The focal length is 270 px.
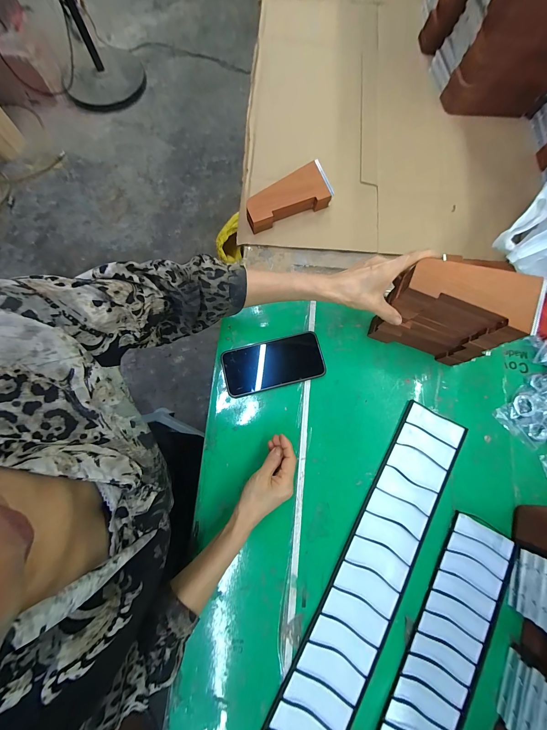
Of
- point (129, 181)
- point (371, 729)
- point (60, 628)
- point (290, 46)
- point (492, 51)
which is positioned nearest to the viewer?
point (60, 628)

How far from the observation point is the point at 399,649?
36.4 centimetres

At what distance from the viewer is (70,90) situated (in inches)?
54.81

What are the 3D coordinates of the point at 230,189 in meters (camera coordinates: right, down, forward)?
(-0.214, -0.870, 1.336)

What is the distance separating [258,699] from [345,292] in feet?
1.80

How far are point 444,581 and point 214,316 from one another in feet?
1.61

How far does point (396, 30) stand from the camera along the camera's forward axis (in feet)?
1.97

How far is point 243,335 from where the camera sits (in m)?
0.46

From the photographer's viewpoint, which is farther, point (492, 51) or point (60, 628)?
point (492, 51)

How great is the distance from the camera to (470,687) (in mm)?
356

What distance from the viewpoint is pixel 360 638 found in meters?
0.37

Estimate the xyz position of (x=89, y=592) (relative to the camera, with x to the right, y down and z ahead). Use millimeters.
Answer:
(-130, 161, 191)

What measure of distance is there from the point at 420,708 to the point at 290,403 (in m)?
0.43

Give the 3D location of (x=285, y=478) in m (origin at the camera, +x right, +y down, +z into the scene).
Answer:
(0.016, 0.150, 0.355)

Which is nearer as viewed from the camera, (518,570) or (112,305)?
(112,305)

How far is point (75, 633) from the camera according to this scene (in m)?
0.19

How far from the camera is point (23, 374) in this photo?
0.19 m

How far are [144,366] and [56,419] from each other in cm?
98.0

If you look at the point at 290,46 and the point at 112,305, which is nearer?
the point at 112,305

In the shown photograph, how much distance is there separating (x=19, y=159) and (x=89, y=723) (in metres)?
2.05

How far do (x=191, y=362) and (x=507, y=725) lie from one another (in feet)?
3.69

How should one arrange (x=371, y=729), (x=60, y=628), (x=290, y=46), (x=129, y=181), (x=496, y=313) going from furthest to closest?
(x=129, y=181)
(x=290, y=46)
(x=371, y=729)
(x=496, y=313)
(x=60, y=628)

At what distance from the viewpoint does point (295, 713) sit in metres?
0.35
